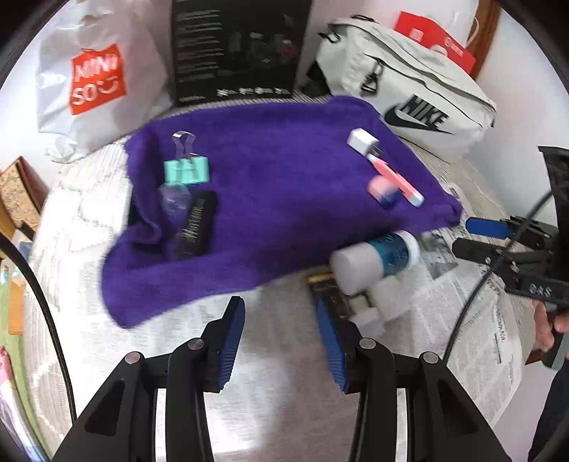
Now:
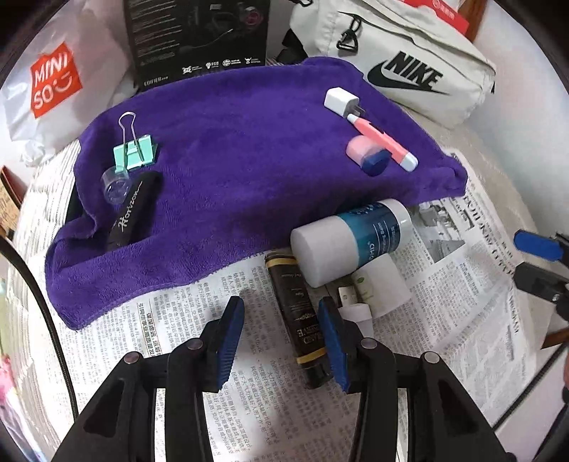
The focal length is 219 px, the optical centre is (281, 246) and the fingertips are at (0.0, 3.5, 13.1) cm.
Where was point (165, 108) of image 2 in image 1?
[211, 130]
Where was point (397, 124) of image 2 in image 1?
[408, 165]
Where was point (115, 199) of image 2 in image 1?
[173, 211]
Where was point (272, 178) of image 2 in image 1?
[312, 209]
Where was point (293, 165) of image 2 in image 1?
[327, 199]
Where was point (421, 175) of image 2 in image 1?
[426, 210]
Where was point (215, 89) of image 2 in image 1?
[256, 118]
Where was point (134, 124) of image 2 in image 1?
[192, 144]
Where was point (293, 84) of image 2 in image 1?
[322, 121]
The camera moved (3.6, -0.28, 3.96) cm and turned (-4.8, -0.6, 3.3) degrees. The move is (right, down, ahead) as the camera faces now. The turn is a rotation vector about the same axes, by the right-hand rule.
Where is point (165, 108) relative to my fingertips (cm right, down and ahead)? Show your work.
Same point in image 1: (211, 130)
Lens distortion: too large to triangulate
Depth ≈ 18.5 cm
Right of the camera ≈ -13.0 cm
Down from the camera ≈ -15.7 cm
From the fingertips = (right, down, depth) - fingertips = (-13.0, -15.7, 18.5) - (0.0, 3.5, 13.1) = (-13.0, -19.2, 5.4) cm
Between the fingers? no
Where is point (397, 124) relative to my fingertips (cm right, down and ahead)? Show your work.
Same point in image 1: (408, 165)
Lens distortion: too large to triangulate
Depth ≈ 19.1 cm
Right of the camera ≈ 13.0 cm
Down from the camera ≈ -13.7 cm
From the fingertips = (right, down, depth) - fingertips = (13.0, -13.7, 19.1) - (0.0, 3.5, 13.1) = (13.0, -17.2, 6.0) cm
Between the fingers? no
